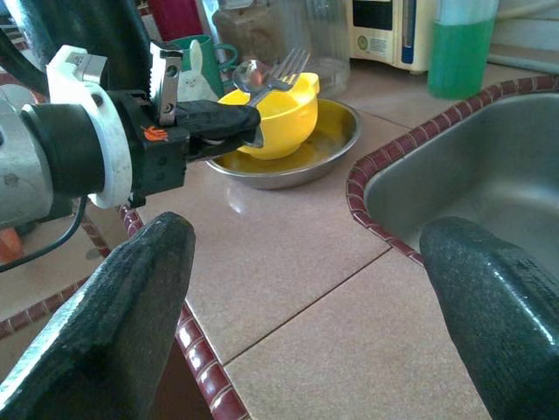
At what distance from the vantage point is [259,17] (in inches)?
17.61

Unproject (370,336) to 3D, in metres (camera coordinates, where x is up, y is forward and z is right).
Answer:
(-0.076, 0.201, 0.053)

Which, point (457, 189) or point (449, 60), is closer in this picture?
point (449, 60)

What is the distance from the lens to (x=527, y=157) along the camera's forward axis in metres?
0.430

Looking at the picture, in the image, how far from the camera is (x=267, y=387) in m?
0.189

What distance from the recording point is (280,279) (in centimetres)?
24.6

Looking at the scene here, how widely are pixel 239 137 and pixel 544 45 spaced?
45.7cm

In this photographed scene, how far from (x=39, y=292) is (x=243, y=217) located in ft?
1.027

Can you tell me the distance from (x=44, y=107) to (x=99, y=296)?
0.480ft

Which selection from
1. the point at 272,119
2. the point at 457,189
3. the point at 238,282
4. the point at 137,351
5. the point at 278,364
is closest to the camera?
the point at 137,351

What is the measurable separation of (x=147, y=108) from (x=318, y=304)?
0.158 m

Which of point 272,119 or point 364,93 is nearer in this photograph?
point 272,119

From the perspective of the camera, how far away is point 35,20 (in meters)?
0.392

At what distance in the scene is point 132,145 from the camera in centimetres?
18.2

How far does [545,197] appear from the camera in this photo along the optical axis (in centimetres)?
43.9

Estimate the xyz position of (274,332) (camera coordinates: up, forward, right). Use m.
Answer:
(-0.078, 0.214, -0.003)

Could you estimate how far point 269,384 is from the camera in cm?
19.0

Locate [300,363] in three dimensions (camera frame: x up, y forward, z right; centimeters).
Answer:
(-9.0, 19.6, 1.2)

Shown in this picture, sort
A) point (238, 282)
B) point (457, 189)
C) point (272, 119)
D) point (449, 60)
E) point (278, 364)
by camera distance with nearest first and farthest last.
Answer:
point (278, 364), point (238, 282), point (272, 119), point (449, 60), point (457, 189)

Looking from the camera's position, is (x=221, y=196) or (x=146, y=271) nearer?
(x=146, y=271)

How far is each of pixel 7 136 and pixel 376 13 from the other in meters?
0.430

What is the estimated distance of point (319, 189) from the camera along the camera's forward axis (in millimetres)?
317

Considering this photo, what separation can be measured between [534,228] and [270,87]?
36.6cm
